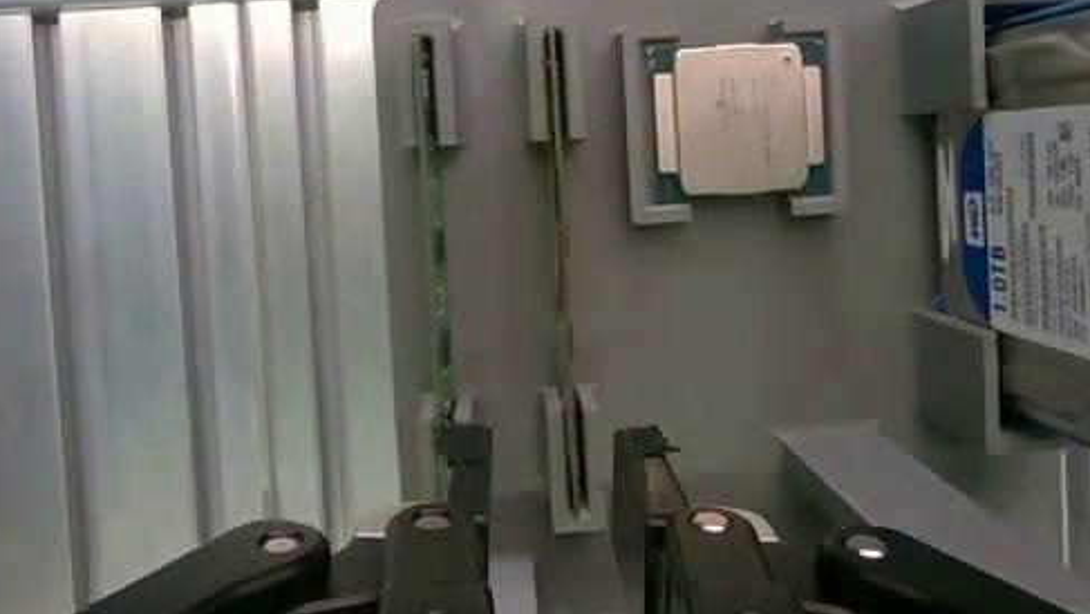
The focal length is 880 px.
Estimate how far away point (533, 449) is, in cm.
26.7
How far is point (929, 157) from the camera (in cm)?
27.2
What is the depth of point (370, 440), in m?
0.27
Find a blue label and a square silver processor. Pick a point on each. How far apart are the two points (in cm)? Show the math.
Blue label: pixel (974, 146), depth: about 24.4 cm
Square silver processor: pixel (739, 101), depth: about 25.5 cm
Difference in the image plane: about 6.4 cm
Depth difference = 25.5 - 24.4 = 1.1 cm
Distance = sqrt(difference in the image plane^2 + depth difference^2) = sqrt(6.4^2 + 1.1^2) = 6.5 cm
